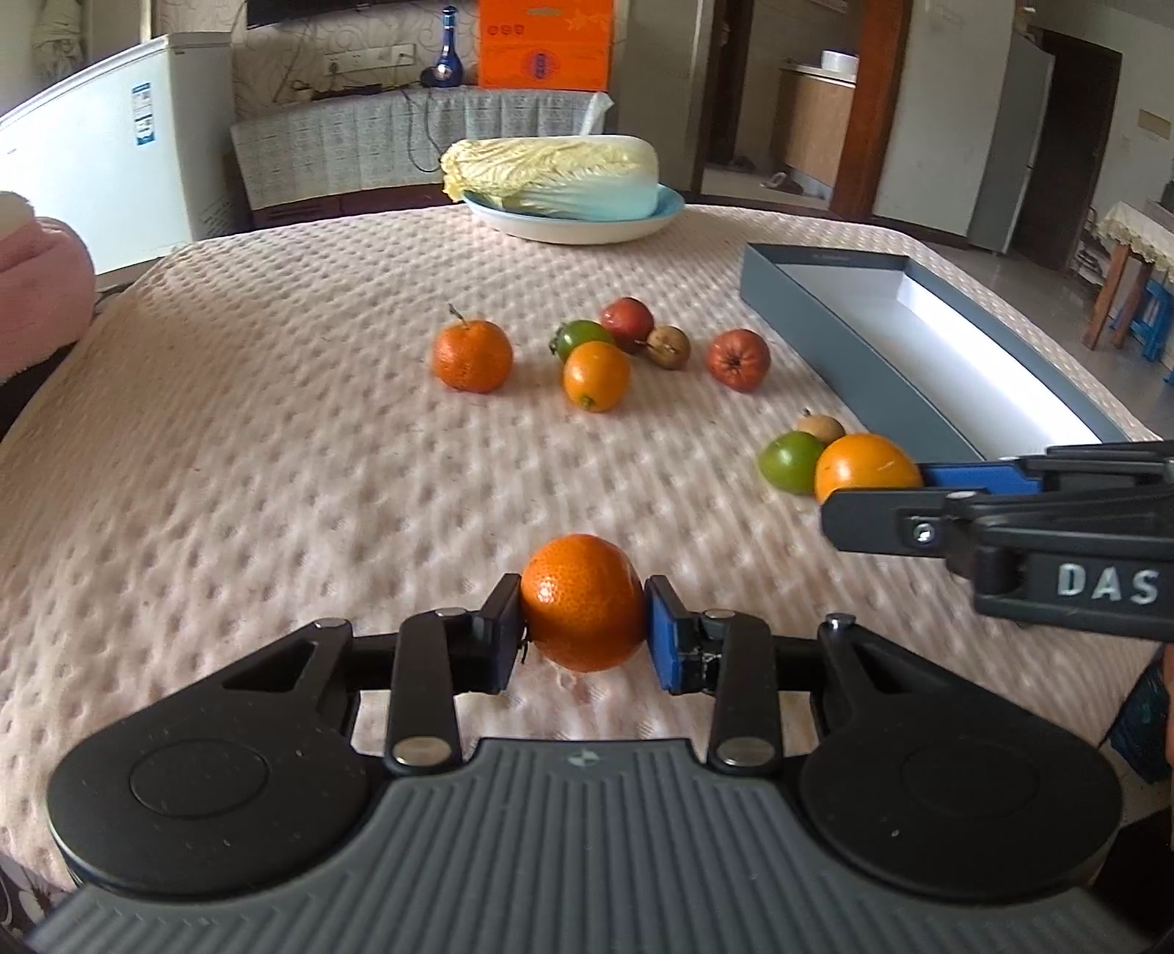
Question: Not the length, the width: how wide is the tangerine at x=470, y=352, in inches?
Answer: 1.6 inches

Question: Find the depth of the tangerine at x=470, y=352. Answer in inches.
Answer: 10.0 inches

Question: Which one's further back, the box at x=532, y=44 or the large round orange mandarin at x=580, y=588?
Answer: The box

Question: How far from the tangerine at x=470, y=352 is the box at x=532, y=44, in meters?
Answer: 1.596 meters

